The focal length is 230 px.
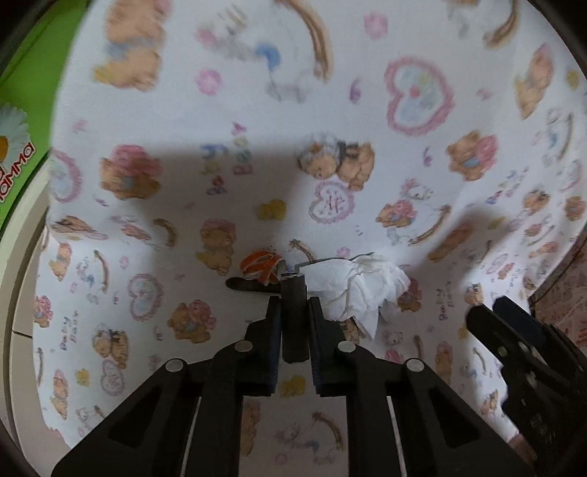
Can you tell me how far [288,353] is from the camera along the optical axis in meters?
0.112

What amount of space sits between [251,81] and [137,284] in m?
0.153

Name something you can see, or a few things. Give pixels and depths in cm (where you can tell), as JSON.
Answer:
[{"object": "cream ledge", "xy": [22, 294]}, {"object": "orange-and-white scrap", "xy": [261, 264], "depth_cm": 14.3}, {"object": "crumpled white tissue", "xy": [363, 290], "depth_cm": 14.1}, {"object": "dark grey stick", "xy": [294, 323], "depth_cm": 11.1}, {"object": "teddy-bear cloth", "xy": [330, 110], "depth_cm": 7.8}]

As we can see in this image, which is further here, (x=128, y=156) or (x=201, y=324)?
(x=201, y=324)

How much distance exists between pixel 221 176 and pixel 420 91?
96 mm

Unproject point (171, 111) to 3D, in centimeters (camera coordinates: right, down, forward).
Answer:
(-4.6, -5.1, 6.5)

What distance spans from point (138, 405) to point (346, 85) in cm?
13.3

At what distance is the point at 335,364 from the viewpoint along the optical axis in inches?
2.86

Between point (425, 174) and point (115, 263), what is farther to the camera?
point (115, 263)

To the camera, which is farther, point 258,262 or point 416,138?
point 258,262

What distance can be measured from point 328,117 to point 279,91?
0.023 metres

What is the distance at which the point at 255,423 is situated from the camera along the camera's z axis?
0.363ft

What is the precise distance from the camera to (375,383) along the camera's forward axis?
57 mm

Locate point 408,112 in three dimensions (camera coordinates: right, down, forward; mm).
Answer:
(49, -55, 73)

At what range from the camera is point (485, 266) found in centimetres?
17.0

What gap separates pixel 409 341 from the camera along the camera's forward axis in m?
0.150

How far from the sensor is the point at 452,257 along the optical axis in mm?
151

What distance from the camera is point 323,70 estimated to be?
63 mm
